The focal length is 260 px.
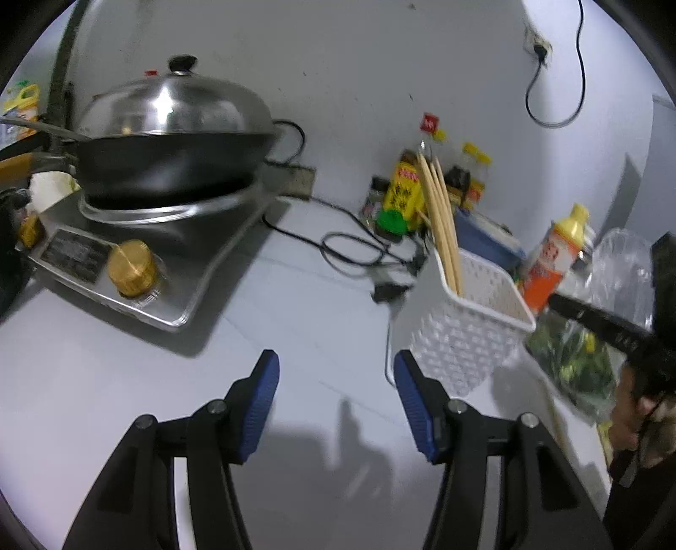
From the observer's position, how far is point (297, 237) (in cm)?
41.2

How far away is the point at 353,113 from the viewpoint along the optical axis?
1.494 ft

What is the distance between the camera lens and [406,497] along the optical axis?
147 millimetres

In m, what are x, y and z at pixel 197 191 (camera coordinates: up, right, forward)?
(0.103, -0.145, 0.232)

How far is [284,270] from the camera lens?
0.337 meters

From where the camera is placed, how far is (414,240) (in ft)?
1.786

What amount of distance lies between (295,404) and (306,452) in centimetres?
4.3

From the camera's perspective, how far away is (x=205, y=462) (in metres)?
0.049

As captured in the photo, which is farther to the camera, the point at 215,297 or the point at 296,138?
the point at 296,138

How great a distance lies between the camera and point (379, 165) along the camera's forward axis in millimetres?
522

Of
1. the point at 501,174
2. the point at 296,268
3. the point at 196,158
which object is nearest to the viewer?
the point at 196,158

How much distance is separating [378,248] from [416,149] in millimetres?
202

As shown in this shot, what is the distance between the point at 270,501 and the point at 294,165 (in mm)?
576

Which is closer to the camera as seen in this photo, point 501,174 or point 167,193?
point 167,193

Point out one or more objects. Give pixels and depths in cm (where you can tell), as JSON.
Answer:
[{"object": "lidded wok", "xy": [169, 144], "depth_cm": 16.2}, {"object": "yellow-capped squeeze bottle", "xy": [554, 258], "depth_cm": 25.6}, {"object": "power cord", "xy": [355, 254]}, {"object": "white perforated basket", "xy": [469, 325], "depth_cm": 17.5}, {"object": "induction cooker", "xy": [140, 258], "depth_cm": 14.5}]

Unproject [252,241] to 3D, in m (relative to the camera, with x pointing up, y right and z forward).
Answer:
(0.071, -0.124, 0.374)

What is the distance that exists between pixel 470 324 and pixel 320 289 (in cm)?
19.5

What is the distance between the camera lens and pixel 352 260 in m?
0.392
